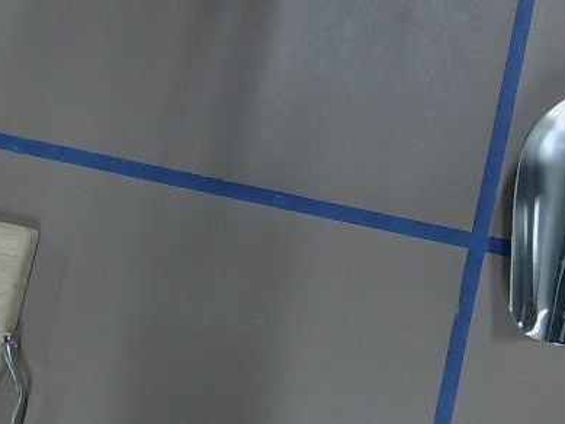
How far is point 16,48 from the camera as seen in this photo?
16.76 inches

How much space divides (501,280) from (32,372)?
28.5 centimetres

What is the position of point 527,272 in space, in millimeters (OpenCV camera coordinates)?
(139, 34, 379)

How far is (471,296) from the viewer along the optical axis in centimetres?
39.7

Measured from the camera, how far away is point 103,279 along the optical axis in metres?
0.406

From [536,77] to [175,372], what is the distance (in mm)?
282

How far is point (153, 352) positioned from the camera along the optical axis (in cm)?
40.0

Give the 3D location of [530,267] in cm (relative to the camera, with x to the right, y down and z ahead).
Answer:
(14.0, 3.2, 37.8)

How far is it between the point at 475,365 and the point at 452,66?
0.594 feet

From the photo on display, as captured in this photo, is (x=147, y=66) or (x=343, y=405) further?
(x=147, y=66)

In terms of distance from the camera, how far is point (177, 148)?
41.4 cm

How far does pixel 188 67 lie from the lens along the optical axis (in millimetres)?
420

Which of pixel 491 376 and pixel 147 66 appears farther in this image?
pixel 147 66

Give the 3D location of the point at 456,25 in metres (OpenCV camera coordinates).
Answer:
(0.107, -0.115, 0.417)

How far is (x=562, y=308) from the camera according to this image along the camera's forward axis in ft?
1.228

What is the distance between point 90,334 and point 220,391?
0.085m

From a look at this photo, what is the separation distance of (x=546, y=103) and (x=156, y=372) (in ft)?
0.938

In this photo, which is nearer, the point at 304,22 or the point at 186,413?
the point at 186,413

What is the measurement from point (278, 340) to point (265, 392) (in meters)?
0.032

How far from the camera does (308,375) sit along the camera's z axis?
39.5 cm

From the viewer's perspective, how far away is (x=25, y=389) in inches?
15.71
